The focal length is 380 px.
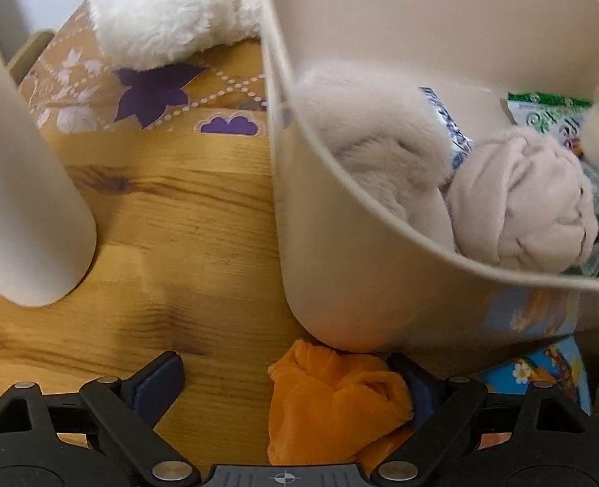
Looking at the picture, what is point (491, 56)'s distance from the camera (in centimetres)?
23.9

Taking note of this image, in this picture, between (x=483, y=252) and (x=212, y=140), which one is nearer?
(x=483, y=252)

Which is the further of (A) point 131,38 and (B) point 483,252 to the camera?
(A) point 131,38

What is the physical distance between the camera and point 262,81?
0.800 feet

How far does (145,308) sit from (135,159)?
91mm

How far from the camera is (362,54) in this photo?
23.5 cm

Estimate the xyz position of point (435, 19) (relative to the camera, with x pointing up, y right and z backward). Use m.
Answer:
(0.153, 0.091, -0.214)

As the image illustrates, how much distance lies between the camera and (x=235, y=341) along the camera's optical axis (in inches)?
6.57

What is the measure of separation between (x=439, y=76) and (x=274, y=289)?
200mm

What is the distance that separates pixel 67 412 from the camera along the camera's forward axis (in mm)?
79

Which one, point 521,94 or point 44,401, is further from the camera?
point 521,94

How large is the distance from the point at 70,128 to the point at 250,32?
14.0 cm

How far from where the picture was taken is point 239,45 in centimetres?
26.1

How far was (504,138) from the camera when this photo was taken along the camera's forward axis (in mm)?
143

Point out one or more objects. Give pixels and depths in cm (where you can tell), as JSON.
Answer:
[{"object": "beige bin", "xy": [338, 260]}, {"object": "orange cloth", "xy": [333, 404]}, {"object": "wooden table", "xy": [164, 240], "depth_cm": 18.5}]

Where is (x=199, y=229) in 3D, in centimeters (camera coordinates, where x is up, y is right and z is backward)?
(0.7, -5.1, -19.0)

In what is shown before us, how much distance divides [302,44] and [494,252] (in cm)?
17.0

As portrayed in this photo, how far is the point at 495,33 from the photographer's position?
0.22 m
